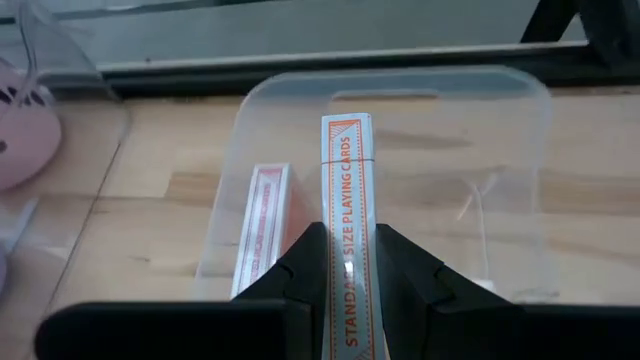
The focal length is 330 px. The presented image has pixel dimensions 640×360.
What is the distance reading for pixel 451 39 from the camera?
1182 millimetres

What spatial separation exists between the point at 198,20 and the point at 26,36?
1753 mm

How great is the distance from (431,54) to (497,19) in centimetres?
123.0

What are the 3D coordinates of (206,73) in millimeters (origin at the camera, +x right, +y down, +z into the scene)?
(-95, -90, 272)

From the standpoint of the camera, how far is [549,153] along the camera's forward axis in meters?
0.21

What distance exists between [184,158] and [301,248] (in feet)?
0.66

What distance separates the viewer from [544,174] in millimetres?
203

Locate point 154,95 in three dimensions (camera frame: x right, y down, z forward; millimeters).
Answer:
(-147, -76, 288)

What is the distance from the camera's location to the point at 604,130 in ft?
0.69

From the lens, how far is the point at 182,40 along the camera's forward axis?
1686 millimetres

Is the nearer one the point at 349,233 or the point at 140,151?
the point at 349,233

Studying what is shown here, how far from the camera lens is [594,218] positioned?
0.613ft

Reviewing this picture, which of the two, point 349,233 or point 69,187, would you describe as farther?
point 69,187

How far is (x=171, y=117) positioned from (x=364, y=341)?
0.25m

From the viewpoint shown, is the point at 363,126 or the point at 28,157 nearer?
the point at 363,126

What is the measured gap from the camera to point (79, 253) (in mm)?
232

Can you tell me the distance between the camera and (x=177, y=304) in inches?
1.45

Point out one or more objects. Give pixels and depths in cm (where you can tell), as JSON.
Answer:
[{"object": "small clear box", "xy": [500, 130]}, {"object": "orange-and-white card pack", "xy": [348, 180], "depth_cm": 10.9}]
